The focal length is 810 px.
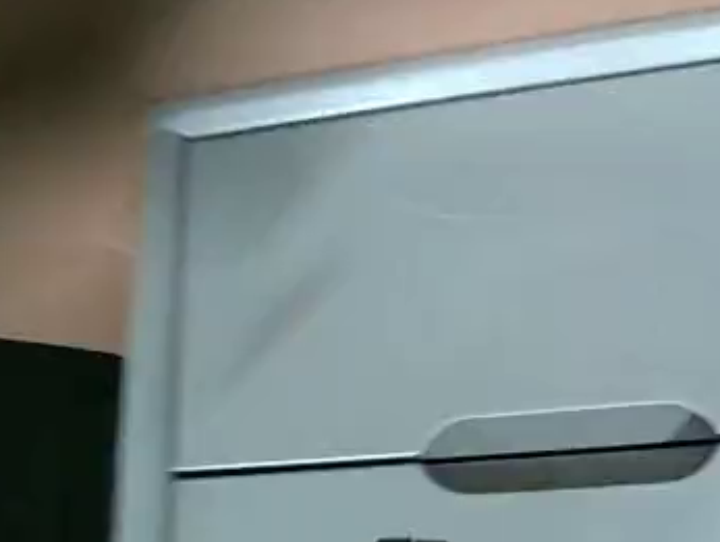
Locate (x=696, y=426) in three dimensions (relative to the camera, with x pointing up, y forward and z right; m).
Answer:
(-0.056, 0.277, 0.122)

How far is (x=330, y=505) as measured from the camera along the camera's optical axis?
0.311m

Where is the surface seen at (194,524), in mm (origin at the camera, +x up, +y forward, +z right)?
(-102, 328, -66)

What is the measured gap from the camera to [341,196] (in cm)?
35.3

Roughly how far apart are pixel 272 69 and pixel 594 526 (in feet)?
0.743

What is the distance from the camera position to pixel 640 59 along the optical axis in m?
0.322

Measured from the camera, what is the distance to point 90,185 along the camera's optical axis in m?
0.458

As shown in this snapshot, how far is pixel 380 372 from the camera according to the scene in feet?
1.054

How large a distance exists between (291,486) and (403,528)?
0.161 ft

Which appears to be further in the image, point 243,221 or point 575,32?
point 243,221

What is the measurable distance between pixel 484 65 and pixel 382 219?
7.7 centimetres

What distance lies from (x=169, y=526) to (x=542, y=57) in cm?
24.4

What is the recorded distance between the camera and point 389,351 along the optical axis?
12.71 inches

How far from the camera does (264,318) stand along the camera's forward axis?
347mm

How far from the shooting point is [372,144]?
0.357 metres

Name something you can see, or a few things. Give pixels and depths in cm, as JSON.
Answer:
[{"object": "oval handle", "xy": [571, 443], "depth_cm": 29.1}]

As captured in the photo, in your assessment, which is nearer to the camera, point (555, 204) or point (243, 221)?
point (555, 204)

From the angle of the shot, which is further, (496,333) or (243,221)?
(243,221)
